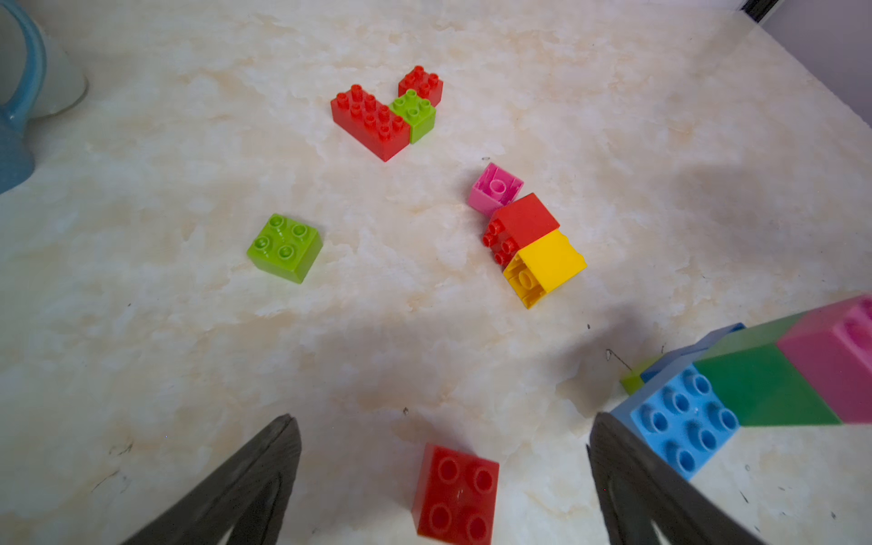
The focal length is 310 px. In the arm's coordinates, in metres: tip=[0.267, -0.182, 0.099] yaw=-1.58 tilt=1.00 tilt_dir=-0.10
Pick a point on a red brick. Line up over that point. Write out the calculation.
Red brick: pixel (457, 492)
Spot straight below the gripper: (416, 440)
Error right in the image ≈ 0.016 m
Error up in the image ≈ -0.020 m
Image right, in the arm's axes = (cos(yaw), sin(yaw)) = (cos(-1.58), sin(-1.58)) = (-0.009, -1.000)
Image up, in the arm's axes = (-sin(yaw), cos(yaw)) = (1.000, -0.009)
Move = error right · image right + error up · image up = 0.016 · (-0.009, -1.000) + (-0.020) · (1.000, -0.009) = (-0.020, -0.016) m
New position = tip + move = (0.267, -0.182) + (-0.020, -0.016) = (0.247, -0.198) m
Distance to move = √((-0.020)² + (-0.016)²) = 0.026 m
Already lined up (within 0.02 m)? 0.026 ≥ 0.02, so no
